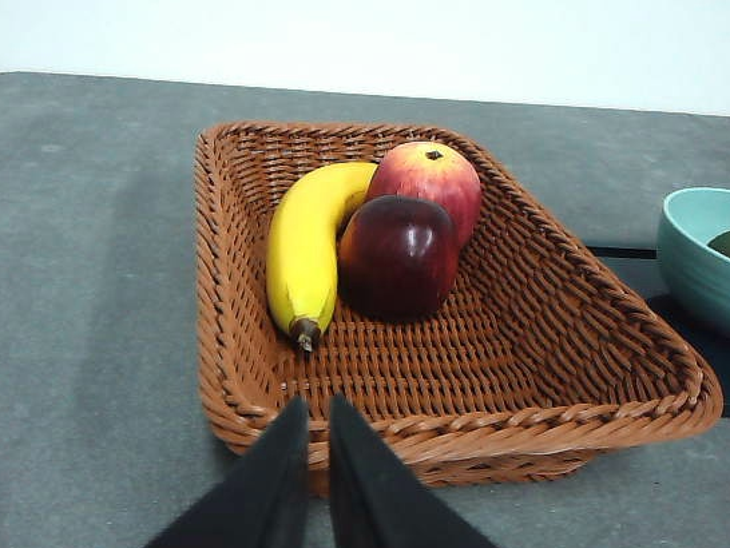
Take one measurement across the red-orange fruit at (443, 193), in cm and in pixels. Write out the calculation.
True span ≈ 6.6 cm
Edge pixels: (381, 159), (479, 213)
Span in the image = sqrt((479 - 381)^2 + (213 - 159)^2) = 112 px
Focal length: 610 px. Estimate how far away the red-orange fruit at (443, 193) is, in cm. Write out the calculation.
Depth = focal length * true span / span in the image = 610 * 6.6 / 112 = 35.9 cm
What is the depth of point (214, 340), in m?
0.23
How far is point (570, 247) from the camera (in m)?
0.31
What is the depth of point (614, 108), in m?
0.75
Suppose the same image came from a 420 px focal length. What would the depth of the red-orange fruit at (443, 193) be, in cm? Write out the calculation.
Depth = focal length * true span / span in the image = 420 * 6.6 / 112 = 24.8 cm
